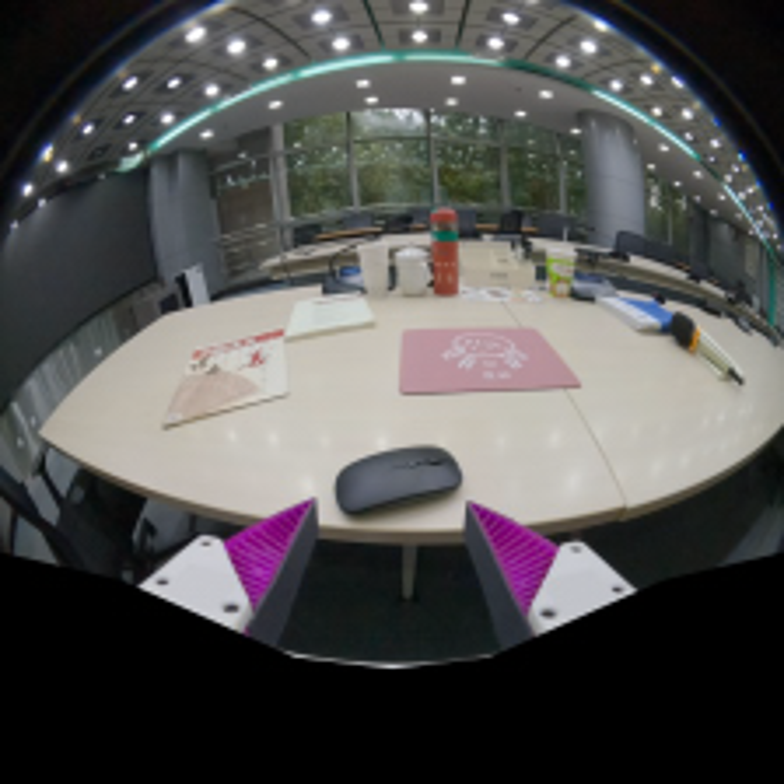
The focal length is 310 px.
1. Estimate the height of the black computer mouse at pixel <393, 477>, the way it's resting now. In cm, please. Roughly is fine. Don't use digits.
Two centimetres
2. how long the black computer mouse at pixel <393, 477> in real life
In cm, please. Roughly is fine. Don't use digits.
Ten centimetres
